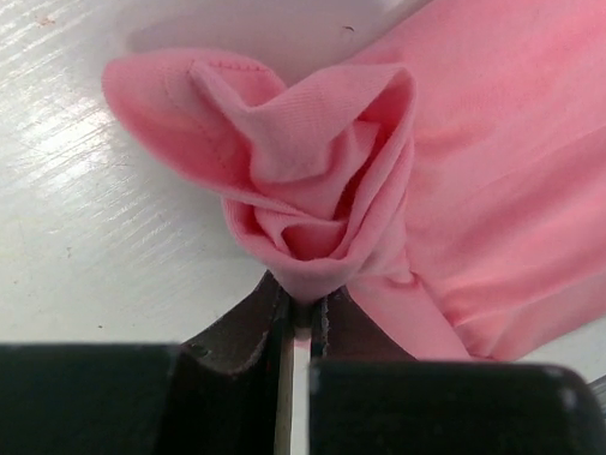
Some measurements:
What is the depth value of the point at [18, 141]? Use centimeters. 11.0
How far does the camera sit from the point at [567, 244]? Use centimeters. 18.1
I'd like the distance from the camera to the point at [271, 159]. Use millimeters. 114
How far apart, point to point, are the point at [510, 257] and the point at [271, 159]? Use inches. 4.4
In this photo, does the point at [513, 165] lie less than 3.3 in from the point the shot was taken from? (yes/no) No
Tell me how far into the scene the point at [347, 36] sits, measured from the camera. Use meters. 0.112
